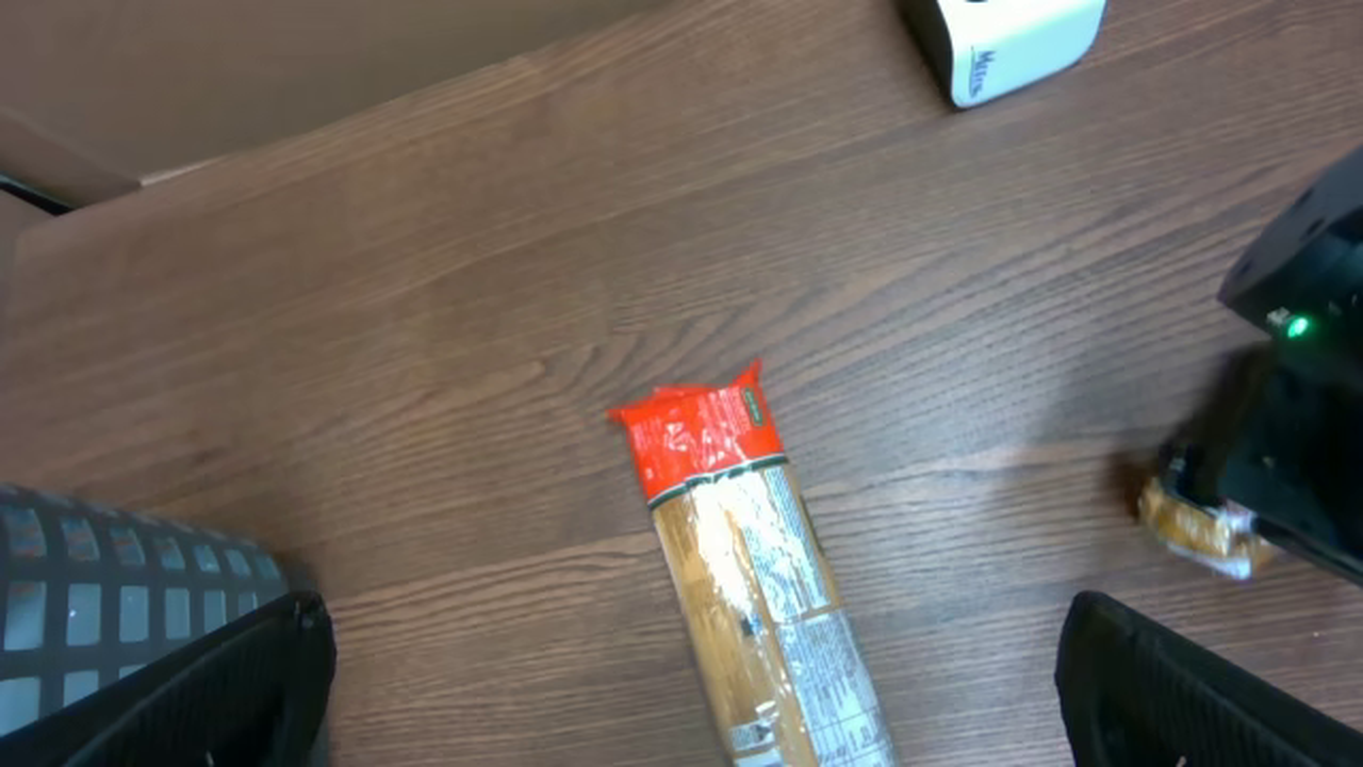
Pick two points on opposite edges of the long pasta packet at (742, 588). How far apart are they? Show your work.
Real span ~ 7.9 cm
Edges: (683, 610), (825, 559)
Span in the image = sqrt((825 - 683)**2 + (610 - 559)**2) = 151 px
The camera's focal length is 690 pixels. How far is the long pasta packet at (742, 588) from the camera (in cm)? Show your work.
Distance = focal length * real span / span in the image = 690 * 7.9 / 151 = 36.1 cm
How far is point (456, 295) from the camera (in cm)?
48.7
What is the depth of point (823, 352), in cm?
41.5
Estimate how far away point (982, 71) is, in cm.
40.8
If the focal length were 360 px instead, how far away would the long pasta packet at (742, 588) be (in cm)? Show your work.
Distance = focal length * real span / span in the image = 360 * 7.9 / 151 = 18.8 cm
